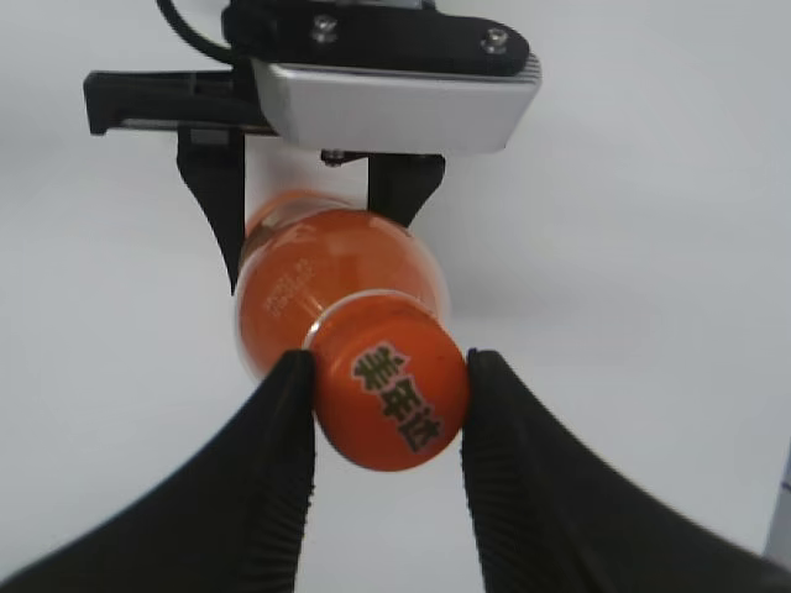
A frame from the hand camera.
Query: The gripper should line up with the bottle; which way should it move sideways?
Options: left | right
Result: left
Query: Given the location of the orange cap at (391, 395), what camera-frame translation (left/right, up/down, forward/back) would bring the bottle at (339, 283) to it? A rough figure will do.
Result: right: 1 cm; down: 2 cm; back: 3 cm
